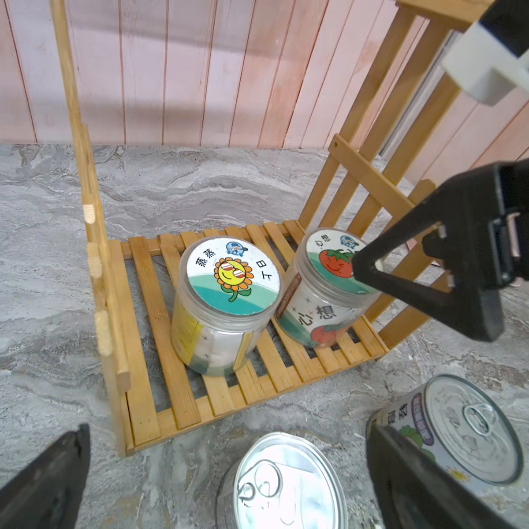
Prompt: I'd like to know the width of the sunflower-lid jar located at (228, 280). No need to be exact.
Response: Looks like 7 cm.

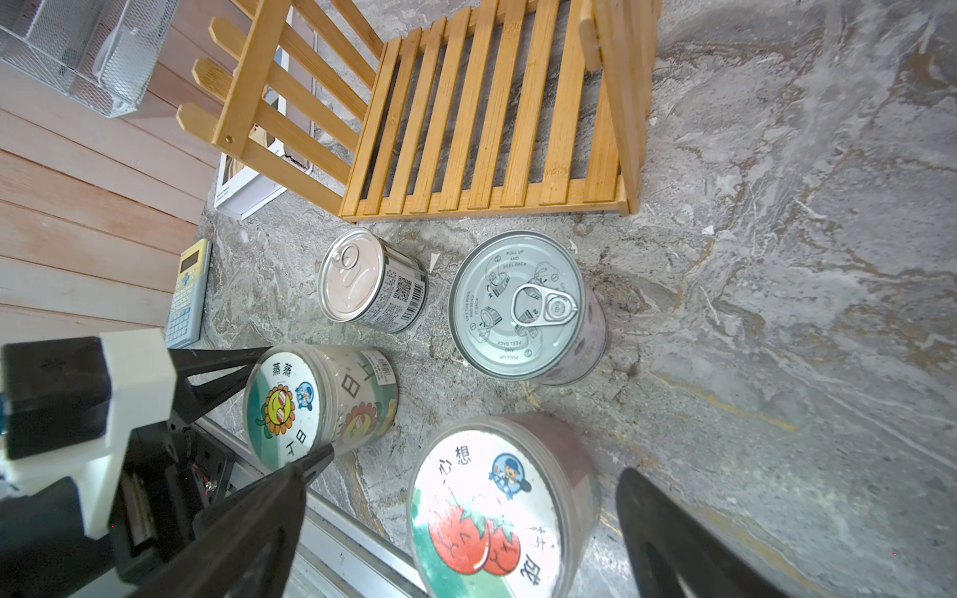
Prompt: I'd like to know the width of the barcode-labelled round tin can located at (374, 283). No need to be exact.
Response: Looks like 6 cm.

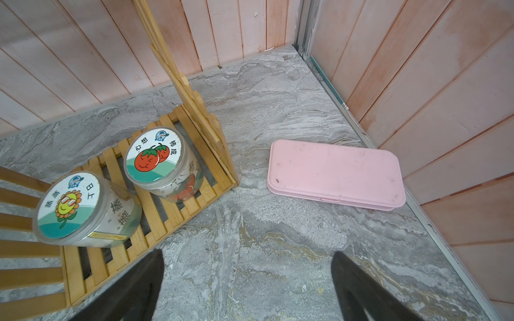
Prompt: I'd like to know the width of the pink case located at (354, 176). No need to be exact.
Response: Looks like 9 cm.

